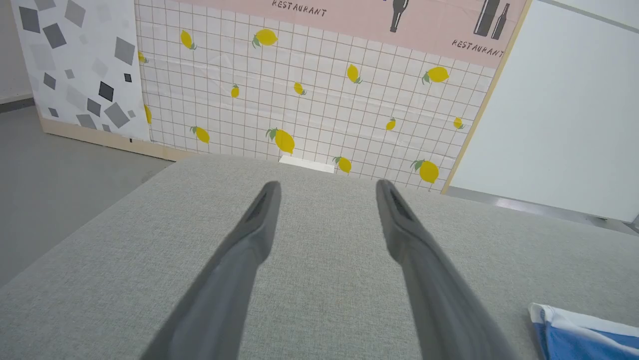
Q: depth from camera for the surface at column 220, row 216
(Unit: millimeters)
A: 303 millimeters.
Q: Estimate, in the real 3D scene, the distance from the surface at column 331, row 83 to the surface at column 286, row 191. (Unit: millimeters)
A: 585 millimeters.
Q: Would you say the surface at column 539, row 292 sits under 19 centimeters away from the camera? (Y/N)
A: N.
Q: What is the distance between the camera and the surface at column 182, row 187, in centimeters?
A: 35.5 centimeters.
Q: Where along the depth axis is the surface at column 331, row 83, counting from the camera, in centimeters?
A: 84.4 centimeters.
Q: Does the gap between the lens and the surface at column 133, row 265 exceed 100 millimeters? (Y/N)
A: Y.
